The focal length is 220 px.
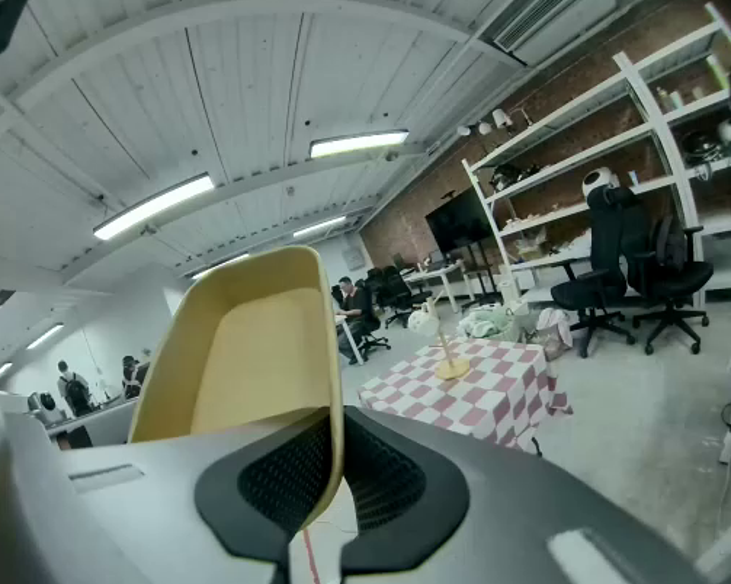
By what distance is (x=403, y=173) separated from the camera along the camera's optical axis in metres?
4.351

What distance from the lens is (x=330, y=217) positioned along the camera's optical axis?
4.853 m

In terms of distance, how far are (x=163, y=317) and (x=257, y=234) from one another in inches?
98.05

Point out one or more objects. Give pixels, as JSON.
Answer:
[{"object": "tan container", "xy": [247, 359]}]

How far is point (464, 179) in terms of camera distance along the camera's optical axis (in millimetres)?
3183

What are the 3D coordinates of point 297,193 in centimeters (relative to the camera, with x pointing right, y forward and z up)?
(-115.9, 354.4, 172.5)

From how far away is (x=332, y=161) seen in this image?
9.250ft

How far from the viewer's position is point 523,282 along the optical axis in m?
2.974

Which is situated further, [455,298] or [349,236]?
[349,236]

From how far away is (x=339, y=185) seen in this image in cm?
395.6

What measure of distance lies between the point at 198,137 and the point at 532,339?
10.972ft

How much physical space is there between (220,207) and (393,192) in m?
3.495

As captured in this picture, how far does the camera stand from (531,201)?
2416mm

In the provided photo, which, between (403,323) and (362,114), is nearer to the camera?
(362,114)

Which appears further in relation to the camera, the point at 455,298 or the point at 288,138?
the point at 455,298

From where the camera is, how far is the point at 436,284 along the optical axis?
4.640 metres

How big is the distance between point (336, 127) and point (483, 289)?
123.45 inches

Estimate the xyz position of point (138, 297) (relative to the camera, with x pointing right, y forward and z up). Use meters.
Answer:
(-3.961, 2.709, -0.037)
